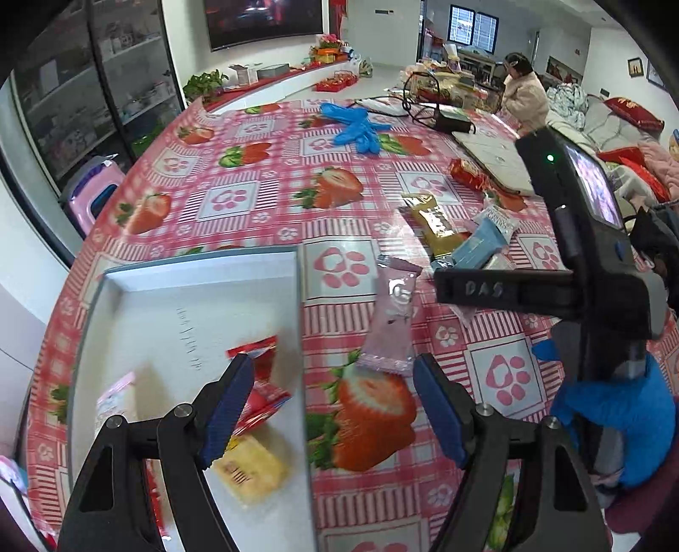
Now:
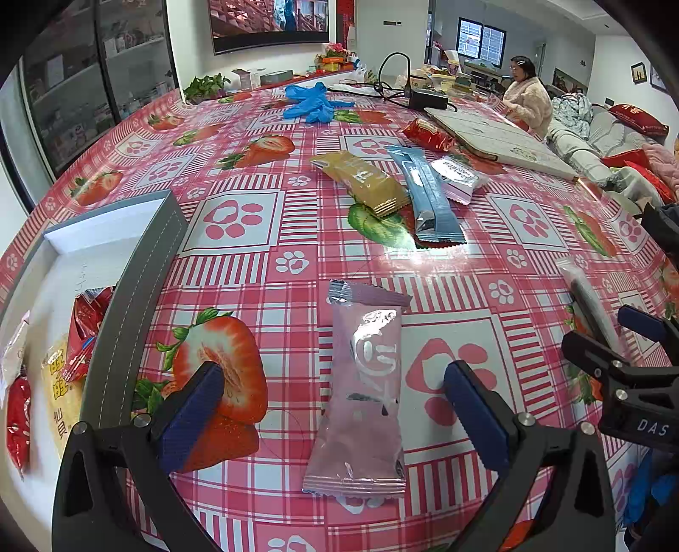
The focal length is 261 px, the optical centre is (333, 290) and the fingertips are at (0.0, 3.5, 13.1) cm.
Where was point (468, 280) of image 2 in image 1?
[511, 313]
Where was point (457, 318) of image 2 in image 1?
[507, 341]
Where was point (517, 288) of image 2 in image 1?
[539, 316]
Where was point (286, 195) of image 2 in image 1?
[379, 243]
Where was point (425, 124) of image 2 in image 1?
[468, 167]
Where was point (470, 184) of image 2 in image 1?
[507, 231]
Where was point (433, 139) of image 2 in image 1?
[473, 180]
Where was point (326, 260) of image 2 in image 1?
[428, 306]
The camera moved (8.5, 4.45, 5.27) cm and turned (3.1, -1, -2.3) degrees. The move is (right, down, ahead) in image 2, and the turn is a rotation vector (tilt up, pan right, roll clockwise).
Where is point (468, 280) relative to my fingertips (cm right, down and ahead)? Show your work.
In image 1: (511, 313)
Lens distortion: too large to triangulate
Depth by eye ~ 14.0 cm
Right of the camera ~ 8.0 cm
Down from the camera ~ -0.6 cm
Offset = (right, down, depth) - fingertips = (8.0, -0.6, 14.0) - (0.0, 3.5, 13.1) = (8.0, -4.1, 0.9) cm
Is that point where the fingertips would close? no
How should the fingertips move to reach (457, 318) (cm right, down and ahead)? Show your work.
In image 1: (507, 341)
Lens distortion: too large to triangulate
Depth by eye ~ 12.6 cm
Right of the camera ~ 6.5 cm
Down from the camera ~ 1.5 cm
Offset = (right, down, depth) - fingertips = (6.5, 1.5, 12.6) - (0.0, 3.5, 13.1) = (6.5, -2.0, -0.5) cm
Is that point where the fingertips would close? no
